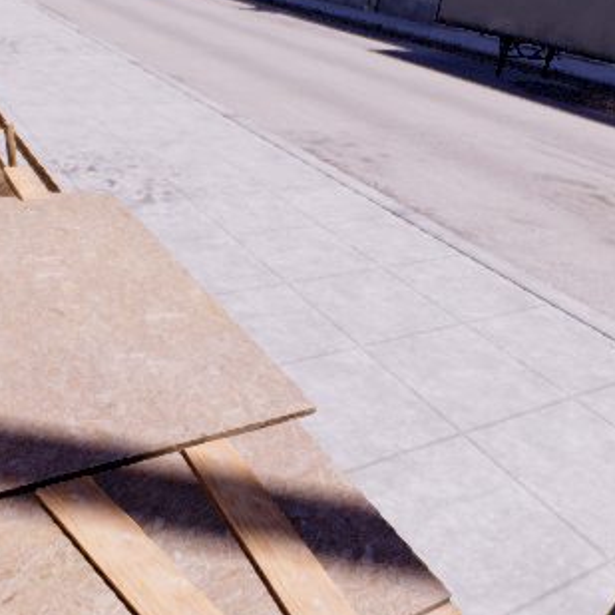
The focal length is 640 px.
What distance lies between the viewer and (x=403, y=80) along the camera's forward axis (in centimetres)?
2012

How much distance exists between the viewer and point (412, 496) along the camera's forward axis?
4132mm

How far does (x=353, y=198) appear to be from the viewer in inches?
361

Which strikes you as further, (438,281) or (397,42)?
(397,42)

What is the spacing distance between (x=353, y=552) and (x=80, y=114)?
11100 millimetres

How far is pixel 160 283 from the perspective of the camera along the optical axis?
262cm

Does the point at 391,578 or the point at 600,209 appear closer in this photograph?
the point at 391,578

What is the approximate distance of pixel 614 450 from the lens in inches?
194

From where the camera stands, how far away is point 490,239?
30.4 feet

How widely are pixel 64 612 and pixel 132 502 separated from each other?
1.17 feet

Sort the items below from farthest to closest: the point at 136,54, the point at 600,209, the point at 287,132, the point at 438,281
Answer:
the point at 136,54, the point at 287,132, the point at 600,209, the point at 438,281

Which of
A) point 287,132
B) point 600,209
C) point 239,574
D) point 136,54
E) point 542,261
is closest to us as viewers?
point 239,574

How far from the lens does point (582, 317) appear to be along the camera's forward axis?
6.81m

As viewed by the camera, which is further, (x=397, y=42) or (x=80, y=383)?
(x=397, y=42)

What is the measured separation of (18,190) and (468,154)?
443 inches

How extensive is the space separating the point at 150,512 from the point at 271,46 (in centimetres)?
2351

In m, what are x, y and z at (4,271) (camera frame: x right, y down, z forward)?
(-1.25, -0.14, 2.50)

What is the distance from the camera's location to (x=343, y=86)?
1807 cm

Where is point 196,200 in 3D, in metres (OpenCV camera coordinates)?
(-1.48, -1.36, 8.25)

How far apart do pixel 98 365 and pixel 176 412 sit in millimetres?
355

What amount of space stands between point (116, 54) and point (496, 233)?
38.6 ft

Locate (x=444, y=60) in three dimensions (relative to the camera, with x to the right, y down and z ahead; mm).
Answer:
(4915, -9052, 25229)

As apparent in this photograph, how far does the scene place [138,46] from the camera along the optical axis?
64.7ft
